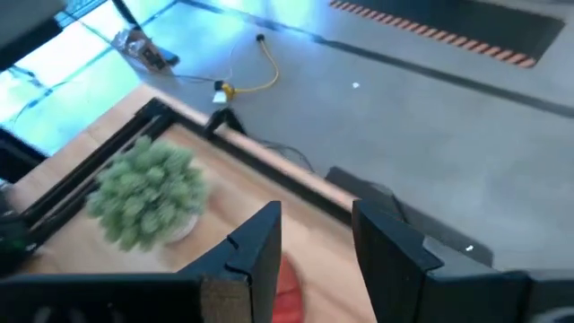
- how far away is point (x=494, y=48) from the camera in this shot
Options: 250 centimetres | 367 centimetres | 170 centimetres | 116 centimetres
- 170 centimetres
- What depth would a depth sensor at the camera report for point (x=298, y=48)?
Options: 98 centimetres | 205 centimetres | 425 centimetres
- 205 centimetres
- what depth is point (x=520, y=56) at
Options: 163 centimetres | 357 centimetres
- 163 centimetres
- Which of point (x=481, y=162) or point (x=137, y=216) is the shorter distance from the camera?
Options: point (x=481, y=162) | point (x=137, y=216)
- point (x=137, y=216)
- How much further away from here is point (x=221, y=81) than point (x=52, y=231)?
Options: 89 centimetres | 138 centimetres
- 138 centimetres
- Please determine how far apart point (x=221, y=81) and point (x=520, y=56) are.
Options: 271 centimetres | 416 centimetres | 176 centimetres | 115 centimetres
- 176 centimetres
